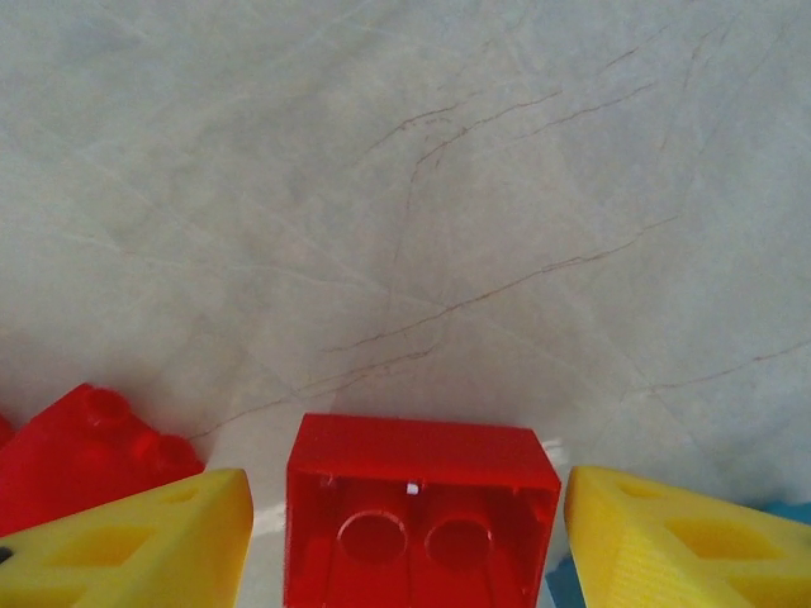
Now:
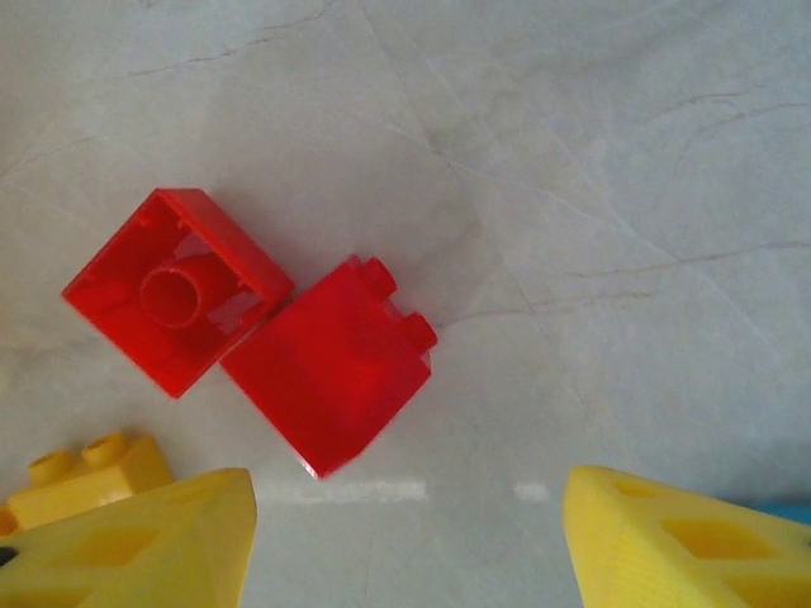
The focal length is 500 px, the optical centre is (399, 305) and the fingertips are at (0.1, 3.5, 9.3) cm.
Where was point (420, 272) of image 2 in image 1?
[162, 384]
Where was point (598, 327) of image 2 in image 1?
[378, 398]
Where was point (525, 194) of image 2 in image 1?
[246, 275]
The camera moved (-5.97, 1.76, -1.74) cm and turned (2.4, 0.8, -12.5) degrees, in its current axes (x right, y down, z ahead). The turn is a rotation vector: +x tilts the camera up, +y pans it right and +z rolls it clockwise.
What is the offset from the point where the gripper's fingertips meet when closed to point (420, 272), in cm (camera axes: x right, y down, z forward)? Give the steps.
Same point in image 1: (162, 384)
Lens distortion: small
With the camera's turn undone = (162, 384) rotated by (-2.4, -0.8, 12.5) degrees = (138, 351)
Disparity in x = 138 - 420 = -282 px
Pixels from centre = 138 - 399 = -261 px
Depth = (focal length × move right - pixels from centre × move ahead) / disparity = (500 × (-5.97) - (-261) × (-1.74)) / (-282) = (-2985 - 454.14) / (-282) = -3439.14 / (-282) = 12.2 cm
Right of the camera = (x - centre x) × depth / focal length = (420 - 399) × 12.2 / 500 = 0.5 cm
Down from the camera = (y - centre y) × depth / focal length = (272 - 305) × 12.2 / 500 = -0.8 cm
From the fingertips = (right, down, depth) - fingertips = (0.5, -0.8, 12.2) - (0.1, 3.5, 9.3) = (0.4, -4.3, 2.9) cm
Between the fingers? no
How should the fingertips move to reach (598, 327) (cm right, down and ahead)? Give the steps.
Same point in image 1: (378, 398)
Lens distortion: small
With the camera's turn undone = (378, 398) rotated by (-2.4, -0.8, 12.5) degrees = (349, 412)
Disparity in x = 349 - 598 = -249 px
Pixels from centre = 349 - 399 = -50 px
Depth = (focal length × move right - pixels from centre × move ahead) / disparity = (500 × (-5.97) - (-50) × (-1.74)) / (-249) = (-2985 - 87) / (-249) = -3072 / (-249) = 12.3 cm
Right of the camera = (x - centre x) × depth / focal length = (598 - 399) × 12.3 / 500 = 4.9 cm
Down from the camera = (y - centre y) × depth / focal length = (327 - 305) × 12.3 / 500 = 0.5 cm
From the fingertips = (right, down, depth) - fingertips = (4.9, 0.5, 12.3) - (0.1, 3.5, 9.3) = (4.8, -3.0, 3.0) cm
Between the fingers? no
